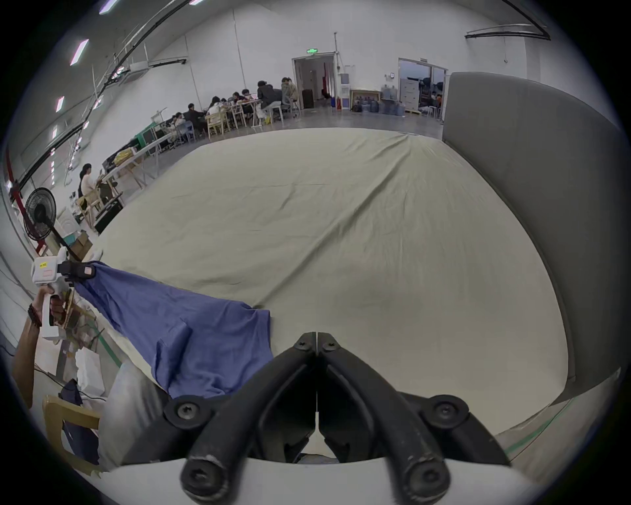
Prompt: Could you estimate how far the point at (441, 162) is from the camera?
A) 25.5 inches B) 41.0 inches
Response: A)

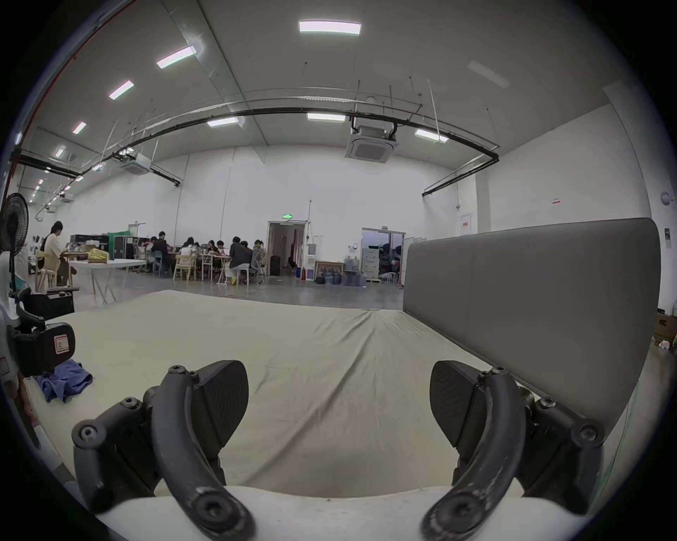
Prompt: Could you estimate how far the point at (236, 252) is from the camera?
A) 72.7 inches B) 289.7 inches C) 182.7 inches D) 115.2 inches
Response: C)

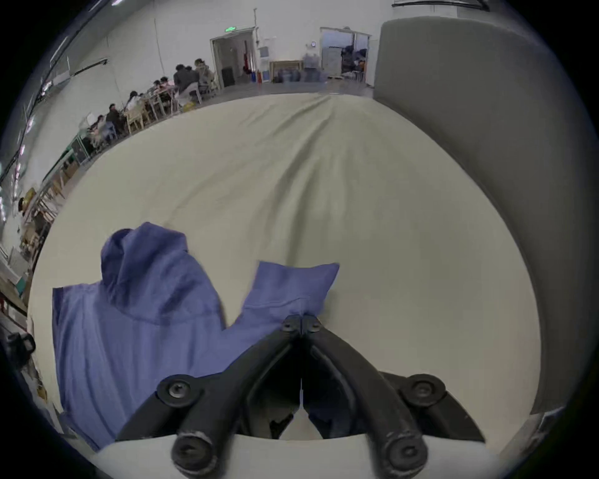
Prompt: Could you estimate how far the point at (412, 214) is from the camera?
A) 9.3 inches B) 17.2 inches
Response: A)

